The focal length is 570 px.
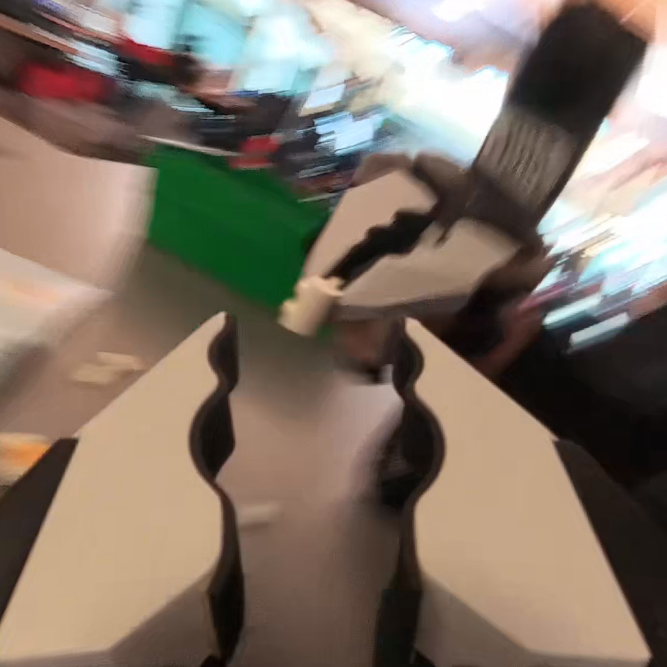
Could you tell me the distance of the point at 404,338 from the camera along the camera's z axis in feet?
0.41

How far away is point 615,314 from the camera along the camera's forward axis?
4875mm

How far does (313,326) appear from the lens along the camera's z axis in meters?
0.17

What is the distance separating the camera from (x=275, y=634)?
9.17 inches

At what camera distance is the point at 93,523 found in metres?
0.08
